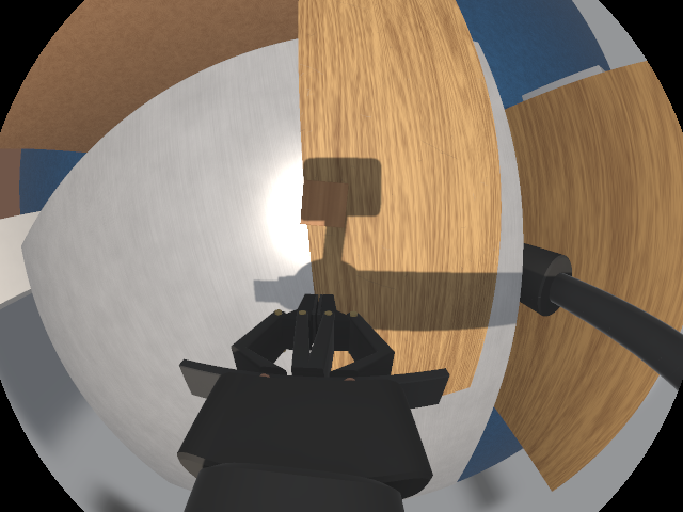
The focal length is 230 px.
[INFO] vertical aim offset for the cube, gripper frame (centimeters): up 7.8
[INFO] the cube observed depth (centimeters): 15.8
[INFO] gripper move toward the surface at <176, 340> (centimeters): left 18.8, down 7.5 and forward 3.6
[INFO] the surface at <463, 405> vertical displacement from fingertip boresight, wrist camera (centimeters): down 21.6
